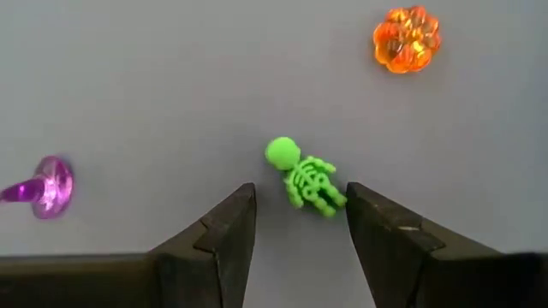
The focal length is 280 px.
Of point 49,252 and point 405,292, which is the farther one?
point 49,252

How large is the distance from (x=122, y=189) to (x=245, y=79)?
0.218ft

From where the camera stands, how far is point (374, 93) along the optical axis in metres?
0.113

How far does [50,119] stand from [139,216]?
5.2cm

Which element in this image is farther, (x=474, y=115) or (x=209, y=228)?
(x=474, y=115)

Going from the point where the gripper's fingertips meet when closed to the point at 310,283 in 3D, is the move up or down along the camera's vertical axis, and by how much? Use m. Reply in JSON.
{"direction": "down", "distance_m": 0.036}

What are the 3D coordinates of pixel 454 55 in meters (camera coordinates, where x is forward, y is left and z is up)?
(0.113, -0.075, 0.041)

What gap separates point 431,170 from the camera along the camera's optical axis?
4.53 inches

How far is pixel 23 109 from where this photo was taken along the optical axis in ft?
0.357

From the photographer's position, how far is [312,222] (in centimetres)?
11.4

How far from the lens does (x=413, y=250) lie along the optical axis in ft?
0.213

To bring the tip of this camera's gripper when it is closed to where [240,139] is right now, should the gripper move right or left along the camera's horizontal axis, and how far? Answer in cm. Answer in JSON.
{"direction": "left", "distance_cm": 2.4}

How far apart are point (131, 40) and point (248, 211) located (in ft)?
0.268

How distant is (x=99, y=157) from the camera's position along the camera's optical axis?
0.362ft

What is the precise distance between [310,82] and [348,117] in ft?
0.070

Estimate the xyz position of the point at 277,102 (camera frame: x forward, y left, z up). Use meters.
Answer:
(0.112, -0.002, 0.021)

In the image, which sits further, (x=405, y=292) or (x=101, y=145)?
(x=101, y=145)

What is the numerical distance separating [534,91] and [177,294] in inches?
5.96

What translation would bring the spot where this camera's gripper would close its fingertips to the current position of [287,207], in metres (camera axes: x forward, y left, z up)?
(0.004, 0.005, -0.004)

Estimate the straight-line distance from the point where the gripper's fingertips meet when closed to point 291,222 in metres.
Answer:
0.012

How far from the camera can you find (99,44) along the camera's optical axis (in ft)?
0.357

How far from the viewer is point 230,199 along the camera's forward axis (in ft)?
0.291

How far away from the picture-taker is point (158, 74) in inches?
4.33

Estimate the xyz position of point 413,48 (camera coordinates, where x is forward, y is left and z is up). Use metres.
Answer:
(0.102, -0.052, 0.039)

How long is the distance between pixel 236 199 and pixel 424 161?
0.080 meters
